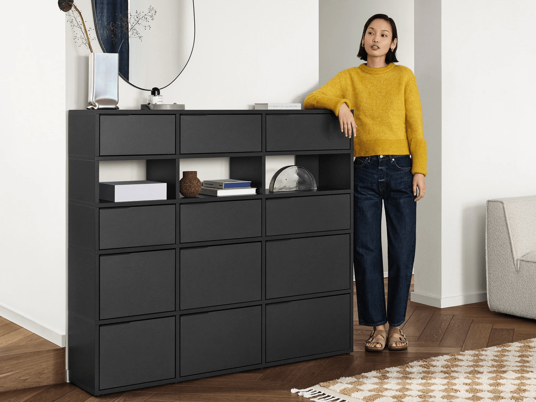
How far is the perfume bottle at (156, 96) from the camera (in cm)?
299.0
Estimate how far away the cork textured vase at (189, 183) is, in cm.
297.5
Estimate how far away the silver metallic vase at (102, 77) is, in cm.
285.2
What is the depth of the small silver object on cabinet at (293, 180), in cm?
326.8
